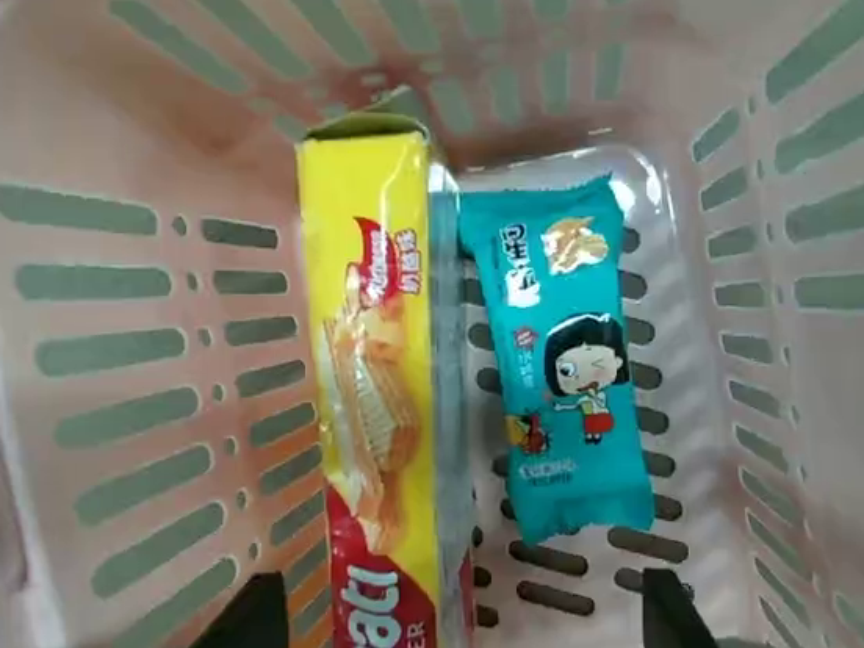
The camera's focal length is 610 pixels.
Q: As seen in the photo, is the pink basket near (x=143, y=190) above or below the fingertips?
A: The pink basket near (x=143, y=190) appears above the fingertips in the photo.
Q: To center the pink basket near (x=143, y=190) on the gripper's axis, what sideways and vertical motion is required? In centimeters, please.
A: Go 8.8 centimeters to the left and 10.0 centimeters up.
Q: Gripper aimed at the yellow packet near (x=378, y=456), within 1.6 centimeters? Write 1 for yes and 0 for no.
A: 0
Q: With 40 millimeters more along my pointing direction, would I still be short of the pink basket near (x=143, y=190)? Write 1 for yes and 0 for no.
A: 0
